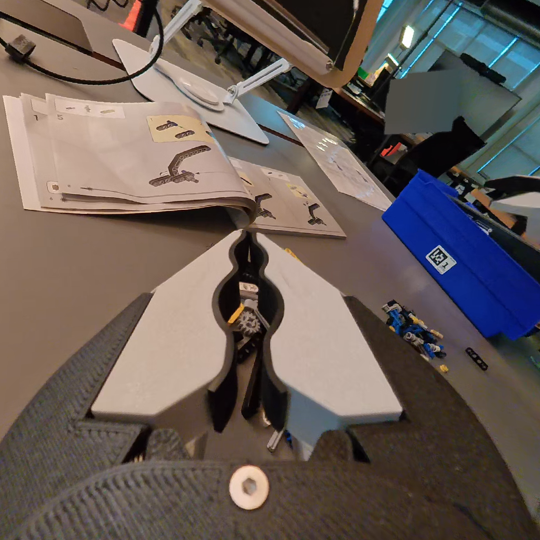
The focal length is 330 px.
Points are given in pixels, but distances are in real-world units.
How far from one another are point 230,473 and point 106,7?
3.63 metres

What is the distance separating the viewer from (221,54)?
12.316 feet

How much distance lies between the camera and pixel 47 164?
0.715 ft

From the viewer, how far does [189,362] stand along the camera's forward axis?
0.07 meters

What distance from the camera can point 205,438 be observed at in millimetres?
161

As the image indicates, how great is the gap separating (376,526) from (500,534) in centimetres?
2.0

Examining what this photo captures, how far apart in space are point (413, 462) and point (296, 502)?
0.076ft

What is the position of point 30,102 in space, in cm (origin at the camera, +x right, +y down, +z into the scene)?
(-19.0, -13.3, 24.9)

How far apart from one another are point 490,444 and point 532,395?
1.749ft

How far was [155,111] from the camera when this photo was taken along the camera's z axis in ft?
0.99

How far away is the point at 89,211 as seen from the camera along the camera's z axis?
215mm

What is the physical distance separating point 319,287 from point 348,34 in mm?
477

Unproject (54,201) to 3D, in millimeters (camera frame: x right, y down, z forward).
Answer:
(-138, -44, 203)

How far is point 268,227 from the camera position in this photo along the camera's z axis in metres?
0.34

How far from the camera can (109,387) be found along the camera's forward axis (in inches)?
2.68

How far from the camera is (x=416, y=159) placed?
2.48 m

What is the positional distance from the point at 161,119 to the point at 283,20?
7.95 inches

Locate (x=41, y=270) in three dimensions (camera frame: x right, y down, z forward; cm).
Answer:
(-12.3, 0.0, 17.1)
